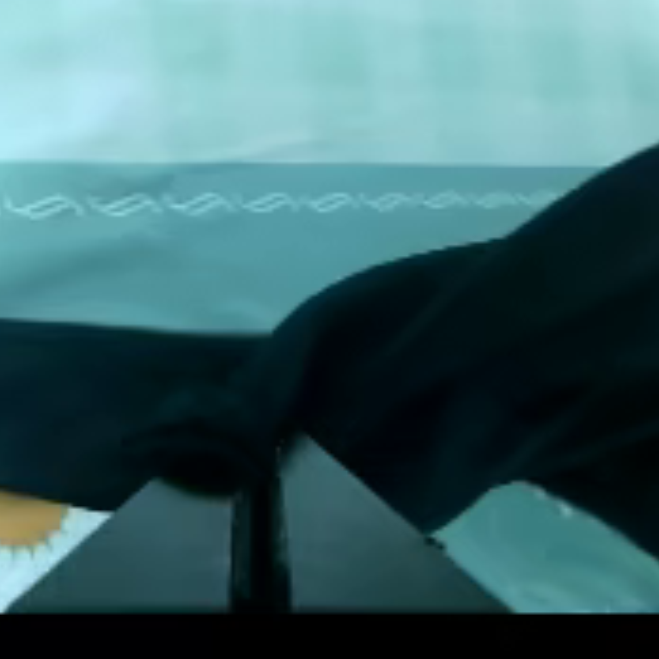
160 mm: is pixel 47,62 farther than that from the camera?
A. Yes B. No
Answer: A
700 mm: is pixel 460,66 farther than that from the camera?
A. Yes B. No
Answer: B
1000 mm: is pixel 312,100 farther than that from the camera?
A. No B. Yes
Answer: A
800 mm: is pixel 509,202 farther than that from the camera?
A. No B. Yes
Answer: A
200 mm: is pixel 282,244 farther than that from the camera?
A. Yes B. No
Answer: A
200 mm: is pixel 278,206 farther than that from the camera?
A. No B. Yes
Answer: B
